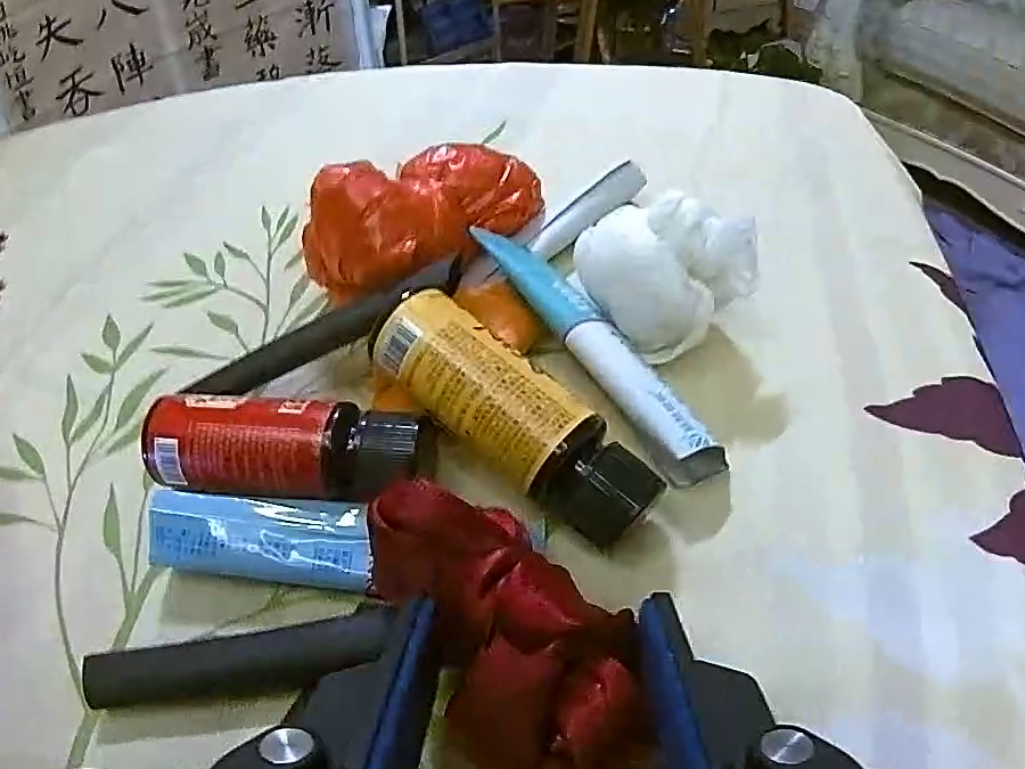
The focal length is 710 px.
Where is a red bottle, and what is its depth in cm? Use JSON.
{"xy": [278, 444], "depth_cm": 14.5}
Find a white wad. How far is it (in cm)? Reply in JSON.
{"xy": [665, 266], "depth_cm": 16.1}
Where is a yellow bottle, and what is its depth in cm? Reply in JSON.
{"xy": [506, 402], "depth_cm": 14.2}
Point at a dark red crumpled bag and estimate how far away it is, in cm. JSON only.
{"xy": [540, 653], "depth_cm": 10.2}
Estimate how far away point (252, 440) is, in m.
0.145
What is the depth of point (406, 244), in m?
0.173
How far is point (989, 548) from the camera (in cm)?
13.7
